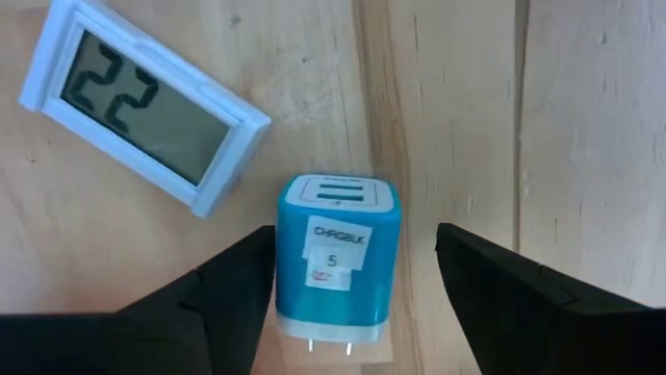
To be in line with the teal charger block seen at (335,260), the fingertips should slide 9 millimeters to the left.
